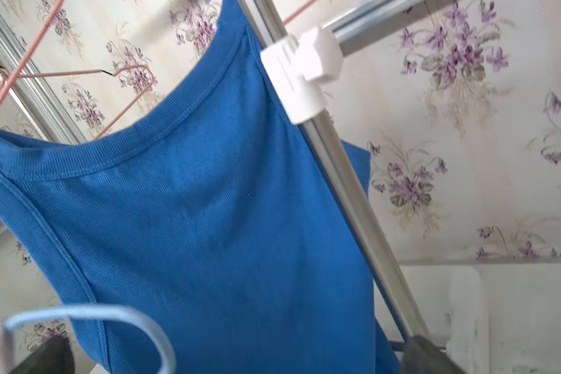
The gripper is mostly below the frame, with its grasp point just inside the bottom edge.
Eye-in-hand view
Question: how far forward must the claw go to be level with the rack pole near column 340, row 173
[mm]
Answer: Approx. 151 mm.

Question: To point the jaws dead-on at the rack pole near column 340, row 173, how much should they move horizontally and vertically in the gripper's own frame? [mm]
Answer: Right: 76 mm, down: 25 mm.

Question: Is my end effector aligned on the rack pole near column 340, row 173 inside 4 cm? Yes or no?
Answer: No.

